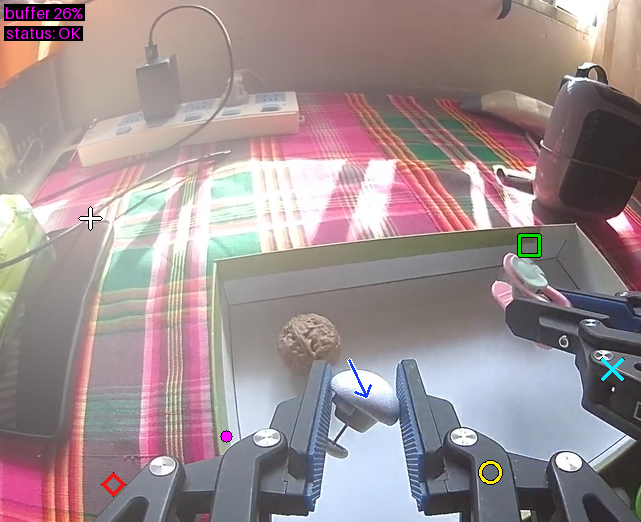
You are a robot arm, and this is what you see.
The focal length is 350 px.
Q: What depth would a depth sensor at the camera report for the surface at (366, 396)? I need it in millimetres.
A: 102 mm
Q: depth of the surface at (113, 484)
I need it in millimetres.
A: 116 mm
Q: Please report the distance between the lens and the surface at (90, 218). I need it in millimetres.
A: 230 mm
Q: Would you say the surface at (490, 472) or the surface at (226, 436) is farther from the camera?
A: The surface at (226, 436)
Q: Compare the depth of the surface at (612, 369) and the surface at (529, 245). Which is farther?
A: The surface at (529, 245)
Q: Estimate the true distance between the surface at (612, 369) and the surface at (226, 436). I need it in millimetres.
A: 130 mm
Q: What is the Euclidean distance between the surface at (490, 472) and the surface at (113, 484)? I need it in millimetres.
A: 160 mm
